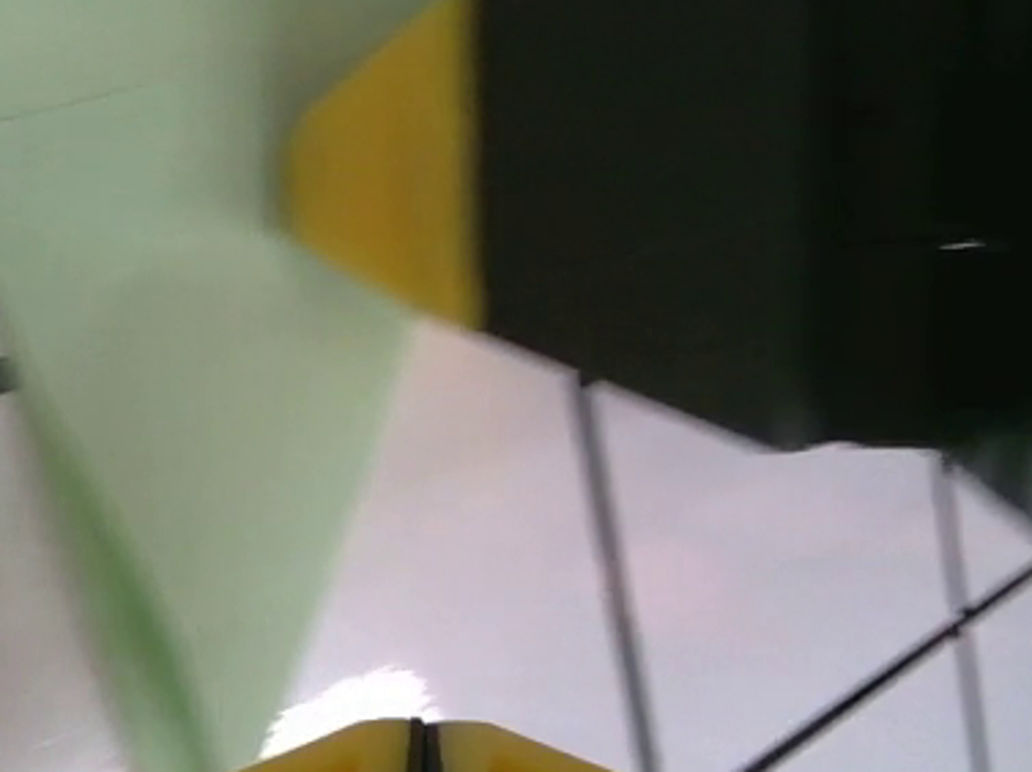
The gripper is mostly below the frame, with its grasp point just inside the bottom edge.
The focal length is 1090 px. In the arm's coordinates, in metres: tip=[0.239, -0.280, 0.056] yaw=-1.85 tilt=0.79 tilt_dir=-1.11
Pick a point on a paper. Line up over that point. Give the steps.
Paper: pixel (157, 69)
Where the gripper would land: (187, 666)
Gap right in the image ≈ -0.005 m
Gap up in the image ≈ 0.072 m
Image right, in the arm's axes = (cos(yaw), sin(yaw)) = (cos(-1.85), sin(-1.85)) = (-0.276, -0.961)
Image up, in the arm's axes = (-sin(yaw), cos(yaw)) = (0.961, -0.276)
Move = gap right × image right + gap up × image up = -0.005 × (-0.276, -0.961) + 0.072 × (0.961, -0.276) = (0.071, -0.015) m
Goal = tip + move = (0.239, -0.280) + (0.071, -0.015) = (0.310, -0.295) m
Length of the move = √(0.071² + (-0.015)²) = 0.073 m
Lined up before moving (within 0.02 m)? 0.073 ≥ 0.02, so no
